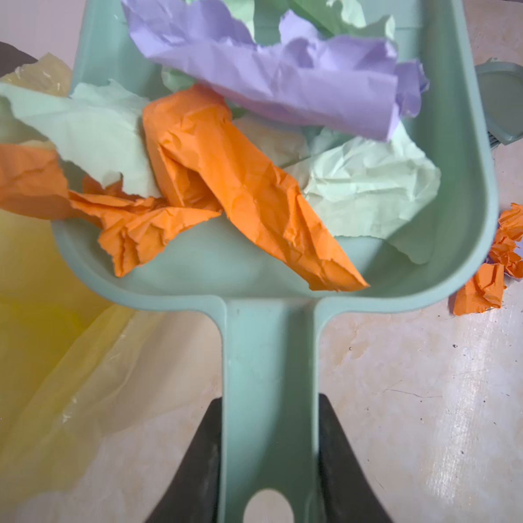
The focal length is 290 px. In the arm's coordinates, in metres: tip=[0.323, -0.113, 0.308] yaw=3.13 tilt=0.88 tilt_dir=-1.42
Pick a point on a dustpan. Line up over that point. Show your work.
Dustpan: pixel (266, 391)
Going straight down, the gripper lands at: (260, 419)
Error right in the picture ≈ 0.006 m
Error up in the picture ≈ 0.008 m
Picture right, in the arm's axes = (cos(yaw), sin(yaw)) = (cos(3.13), sin(3.13)) = (-1.000, 0.012)
Picture up, in the arm's axes = (-sin(yaw), cos(yaw)) = (-0.012, -1.000)
Move = error right · picture right + error up · picture up = 0.006 · (-1.000, 0.012) + 0.008 · (-0.012, -1.000) = (-0.006, -0.008) m
New position = tip + move = (0.323, -0.113) + (-0.006, -0.008) = (0.317, -0.121) m
Distance to move = √((-0.006)² + (-0.008)²) = 0.010 m
Lined up before the move (within 0.02 m)? 0.010 < 0.02, so yes
